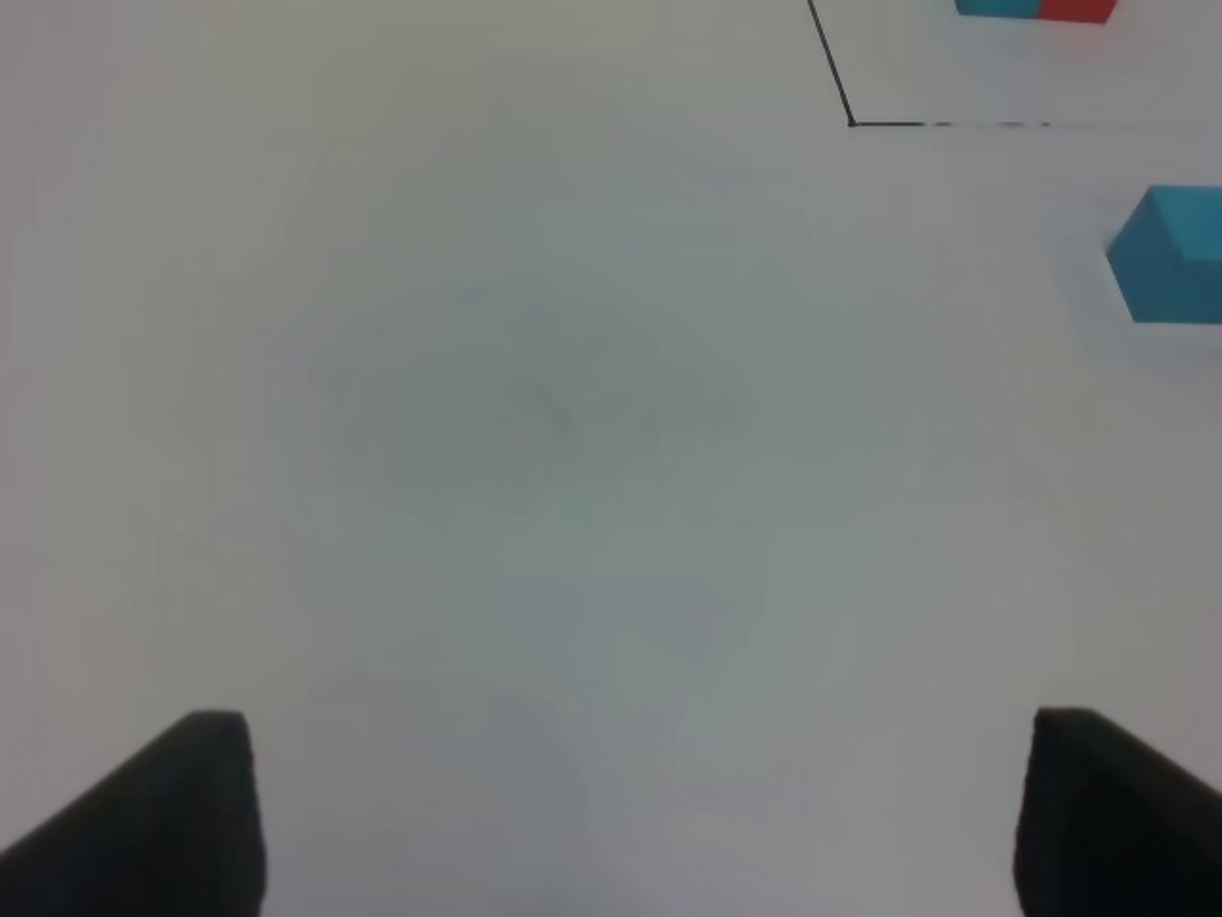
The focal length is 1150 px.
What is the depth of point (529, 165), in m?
0.492
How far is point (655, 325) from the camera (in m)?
0.444
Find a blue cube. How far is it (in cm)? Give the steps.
Position in the image: (1165, 256)
Endpoints: (1164, 186), (1164, 321)
Size in the image = 321 - 186 = 135 px
Physical size ≈ 5.3 cm
Depth = focal length * physical size / size in the image = 1150 * 5.3 / 135 = 45.1 cm
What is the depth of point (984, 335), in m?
0.459
